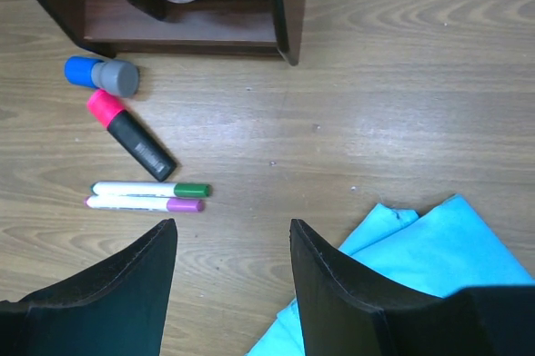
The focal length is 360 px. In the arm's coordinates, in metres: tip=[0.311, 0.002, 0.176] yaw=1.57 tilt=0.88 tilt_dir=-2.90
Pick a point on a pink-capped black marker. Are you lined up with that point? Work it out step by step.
Pink-capped black marker: pixel (105, 106)
Spot straight below the gripper: (293, 198)
Offset right in the image ≈ -0.173 m
Offset up in the image ≈ 0.086 m
Image right, in the arm's axes = (cos(yaw), sin(yaw)) = (cos(1.57), sin(1.57)) = (0.001, 1.000)
Image up, in the arm's axes = (-sin(yaw), cos(yaw)) = (-1.000, 0.001)
Move = offset right × image right + offset up × image up = -0.173 × (0.001, 1.000) + 0.086 × (-1.000, 0.001) = (-0.086, -0.173) m
Goal = tip + move = (0.311, 0.002) + (-0.086, -0.173) = (0.225, -0.171) m
Length of the move = √((-0.086)² + (-0.173)²) = 0.193 m
Lined up (within 0.02 m)? 0.193 ≥ 0.02, so no
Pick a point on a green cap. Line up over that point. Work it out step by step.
Green cap: pixel (184, 190)
Spot straight below the gripper: (293, 198)
Offset right in the image ≈ -0.097 m
Offset up in the image ≈ 0.008 m
Image right, in the arm's axes = (cos(yaw), sin(yaw)) = (cos(1.57), sin(1.57)) = (0.001, 1.000)
Image up, in the arm's axes = (-sin(yaw), cos(yaw)) = (-1.000, 0.001)
Move = offset right × image right + offset up × image up = -0.097 × (0.001, 1.000) + 0.008 × (-1.000, 0.001) = (-0.008, -0.097) m
Goal = tip + move = (0.311, 0.002) + (-0.008, -0.097) = (0.303, -0.095) m
Length of the move = √((-0.008)² + (-0.097)²) = 0.097 m
Lined up before the move (within 0.02 m)? 0.097 ≥ 0.02, so no
